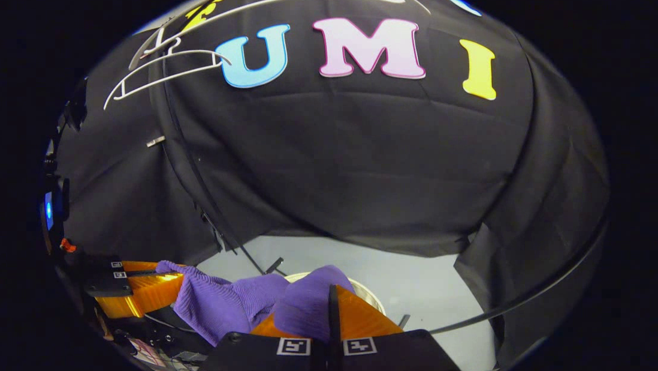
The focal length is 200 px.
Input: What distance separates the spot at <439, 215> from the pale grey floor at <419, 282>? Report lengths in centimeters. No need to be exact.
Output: Around 41 cm
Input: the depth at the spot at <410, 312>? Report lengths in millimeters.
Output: Around 671 mm
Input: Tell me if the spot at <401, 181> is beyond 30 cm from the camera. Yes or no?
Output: Yes
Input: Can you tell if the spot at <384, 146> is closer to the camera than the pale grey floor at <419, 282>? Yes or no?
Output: Yes
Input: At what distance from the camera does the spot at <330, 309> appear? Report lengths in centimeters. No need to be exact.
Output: Around 9 cm
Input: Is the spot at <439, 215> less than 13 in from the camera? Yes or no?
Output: No
